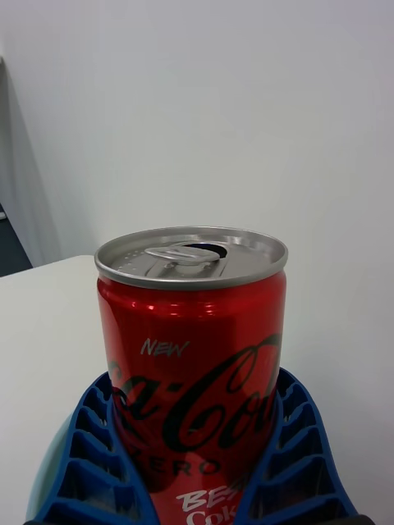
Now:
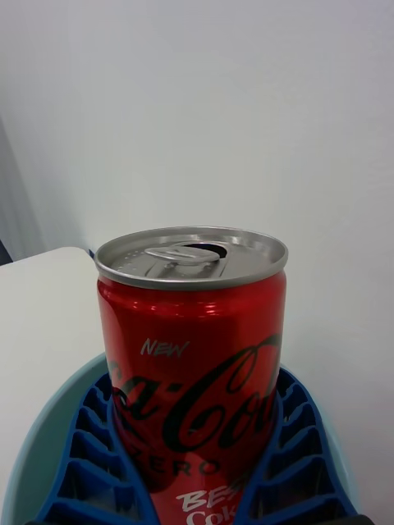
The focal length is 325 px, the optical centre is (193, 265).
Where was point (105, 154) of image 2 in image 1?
[125, 171]
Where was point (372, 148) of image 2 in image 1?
[376, 197]
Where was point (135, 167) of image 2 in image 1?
[153, 187]
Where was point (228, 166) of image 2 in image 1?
[242, 196]
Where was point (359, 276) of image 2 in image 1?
[360, 312]
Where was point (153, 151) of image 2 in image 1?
[172, 174]
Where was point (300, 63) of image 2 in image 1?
[312, 113]
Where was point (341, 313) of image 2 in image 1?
[343, 344]
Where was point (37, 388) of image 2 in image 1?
[51, 392]
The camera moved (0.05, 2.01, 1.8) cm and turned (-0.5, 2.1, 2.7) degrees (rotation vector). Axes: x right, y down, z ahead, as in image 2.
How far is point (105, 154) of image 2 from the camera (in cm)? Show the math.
Same point in image 1: (125, 171)
Lens distortion: small
Corrected for the turn = (125, 171) rotated by (0.5, -2.1, -2.7) degrees = (108, 171)
Disparity in y = 171 - 154 = 17 px
Pixels from centre = 171 - 265 = -94 px
Depth = (focal length * move down - pixels from centre * move ahead) / disparity = (325 * 2.01 - (-94) * 1.8) / 17 = (653.25 - (-169.2)) / 17 = 822.45 / 17 = 48.4 cm
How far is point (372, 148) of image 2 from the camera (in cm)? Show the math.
Same point in image 1: (376, 197)
Lens distortion: small
Corrected for the turn = (376, 197) rotated by (0.5, -2.1, -2.7) degrees = (358, 187)
Disparity in y = 187 - 148 = 39 px
Pixels from centre = 187 - 265 = -78 px
Depth = (focal length * move down - pixels from centre * move ahead) / disparity = (325 * 2.01 - (-78) * 1.8) / 39 = (653.25 - (-140.4)) / 39 = 793.65 / 39 = 20.3 cm
